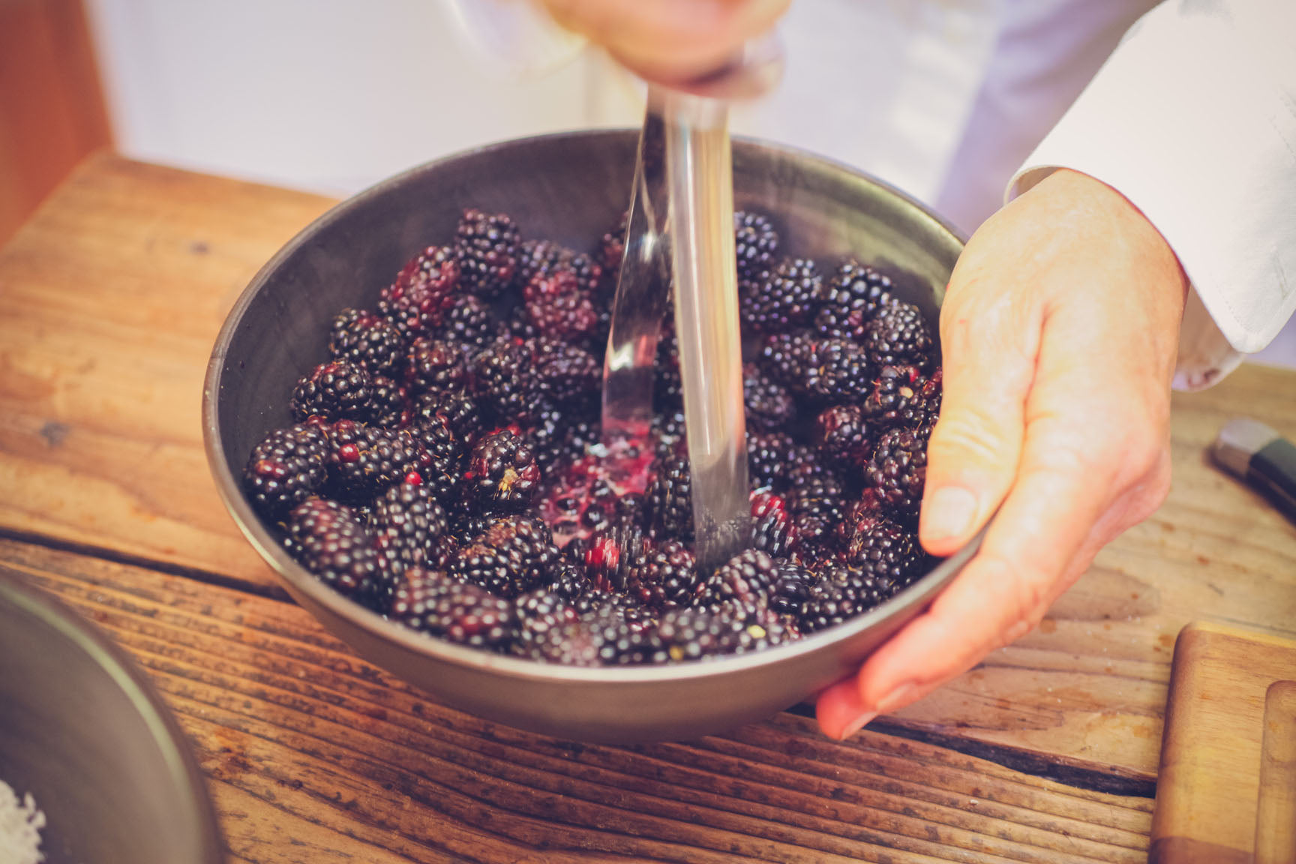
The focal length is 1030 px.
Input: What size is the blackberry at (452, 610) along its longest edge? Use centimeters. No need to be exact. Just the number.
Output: 3
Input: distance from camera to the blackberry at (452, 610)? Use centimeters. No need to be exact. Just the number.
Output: 27
